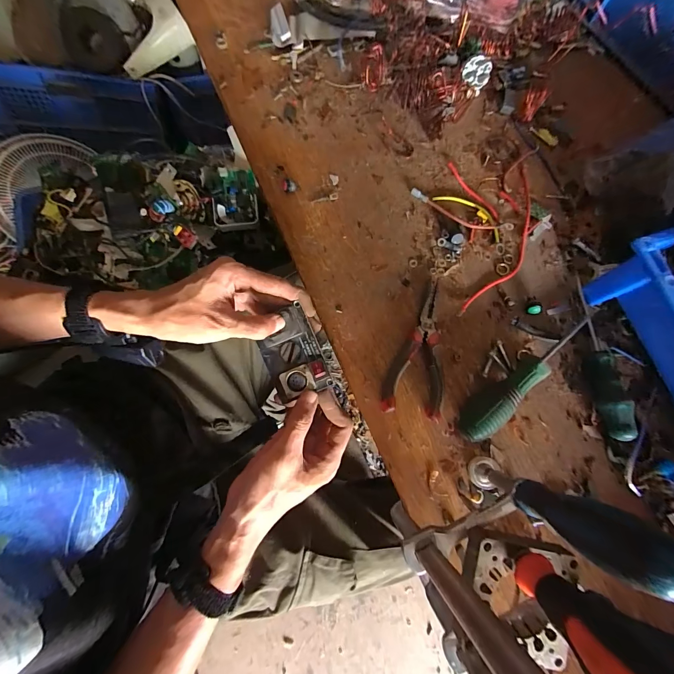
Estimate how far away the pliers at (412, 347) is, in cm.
34.6
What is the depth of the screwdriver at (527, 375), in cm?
32.8
